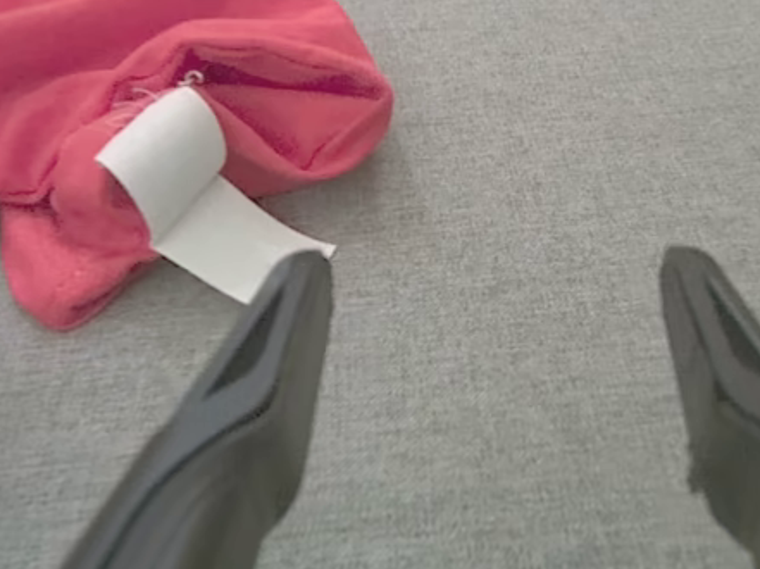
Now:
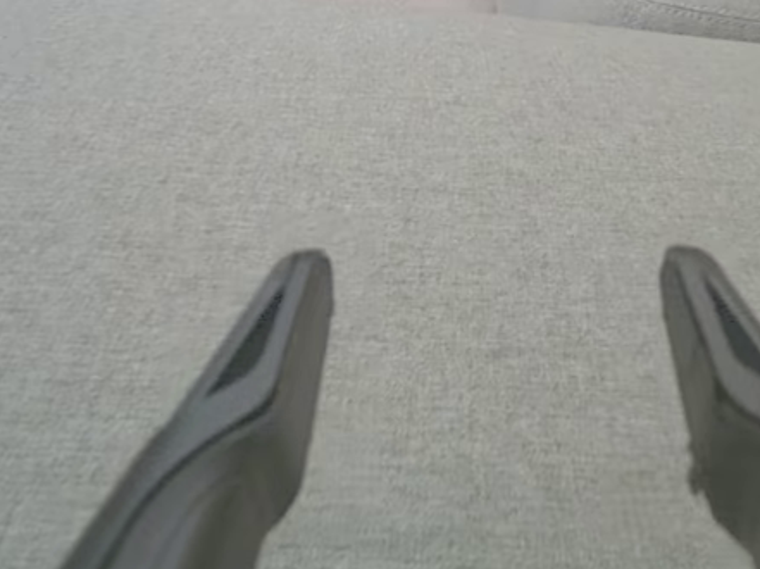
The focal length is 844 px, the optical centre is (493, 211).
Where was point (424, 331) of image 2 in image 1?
[411, 278]
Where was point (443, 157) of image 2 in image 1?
[413, 88]
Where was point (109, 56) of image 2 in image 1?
hidden
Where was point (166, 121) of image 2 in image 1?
hidden
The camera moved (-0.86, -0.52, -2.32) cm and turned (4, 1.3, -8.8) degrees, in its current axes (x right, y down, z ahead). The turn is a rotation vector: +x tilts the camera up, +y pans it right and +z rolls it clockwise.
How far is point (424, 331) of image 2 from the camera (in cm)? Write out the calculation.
Match in image 1: (411, 278)
Lens distortion: small
Without the rotation = (411, 278) rotated by (-4, -1.3, 8.8) degrees = (377, 323)
Shift in x = 377 - 424 = -47 px
Pixels from centre = 377 - 493 = -116 px
Depth = (focal length * move right - pixels from centre * move ahead) / shift = (844 * (-0.86) - (-116) * (-2.32)) / (-47) = (-725.84 - 269.12) / (-47) = -994.96 / (-47) = 21.2 cm
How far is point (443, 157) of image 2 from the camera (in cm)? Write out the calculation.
Match in image 1: (413, 88)
Lens distortion: small
Without the rotation = (413, 88) rotated by (-4, -1.3, 8.8) degrees = (410, 135)
Shift in x = 410 - 443 = -33 px
Pixels from centre = 410 - 493 = -83 px
Depth = (focal length * move right - pixels from centre * move ahead) / shift = (844 * (-0.86) - (-83) * (-2.32)) / (-33) = (-725.84 - 192.56) / (-33) = -918.4 / (-33) = 27.8 cm
